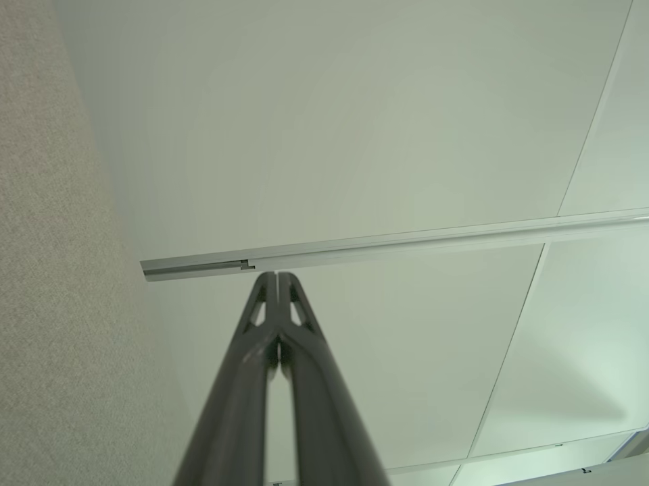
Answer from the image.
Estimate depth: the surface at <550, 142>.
46.9 cm.
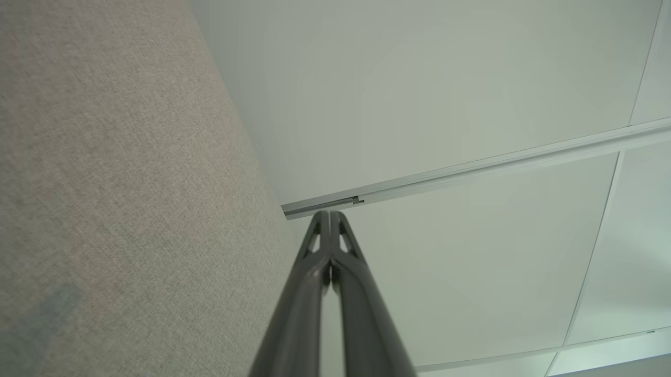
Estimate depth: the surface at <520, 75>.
45.9 cm.
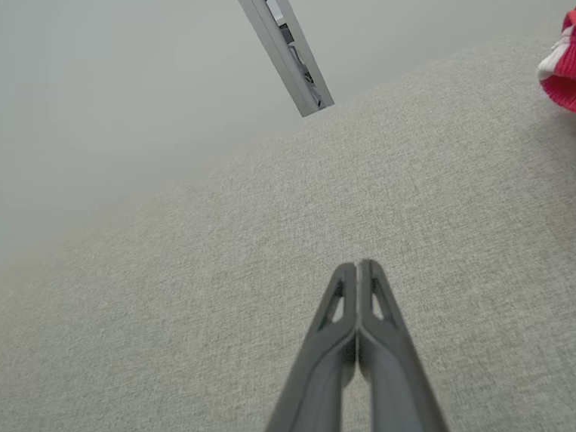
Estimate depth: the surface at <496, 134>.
21.4 cm.
